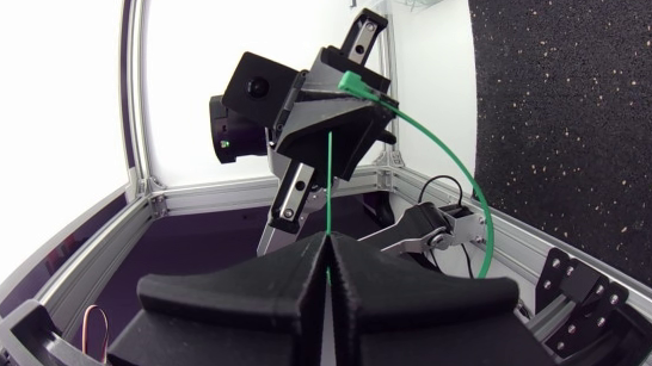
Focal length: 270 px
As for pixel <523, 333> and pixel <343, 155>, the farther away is pixel <343, 155>.
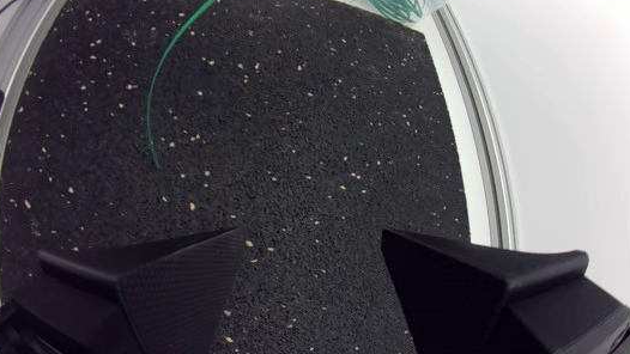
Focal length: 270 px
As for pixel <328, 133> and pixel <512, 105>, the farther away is pixel <512, 105>.
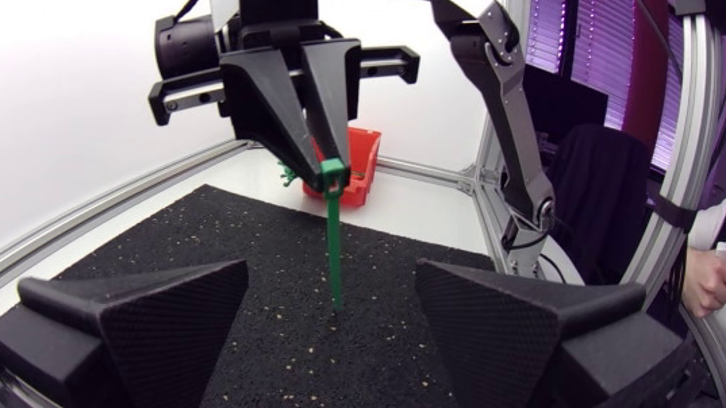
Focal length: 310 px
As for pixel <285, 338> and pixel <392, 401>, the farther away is pixel <285, 338>.
